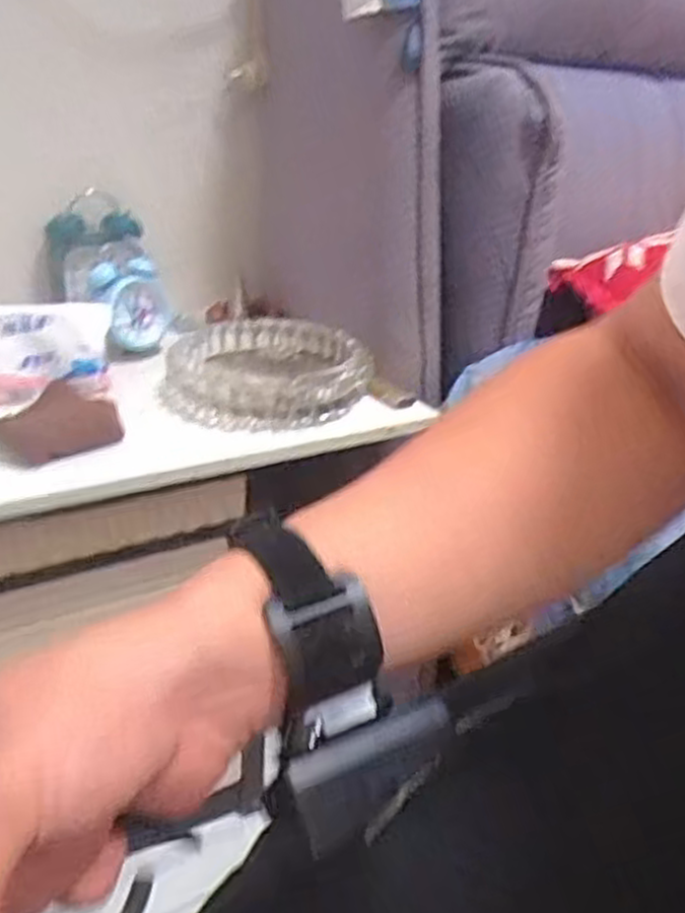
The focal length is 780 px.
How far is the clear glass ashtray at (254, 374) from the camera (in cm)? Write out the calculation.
Edges: (163, 374), (373, 374)
True size ≈ 19.9 cm
Size in the image = 373 - 163 = 210 px
Distance = focal length × true size / size in the image = 780 × 19.9 / 210 = 73.9 cm
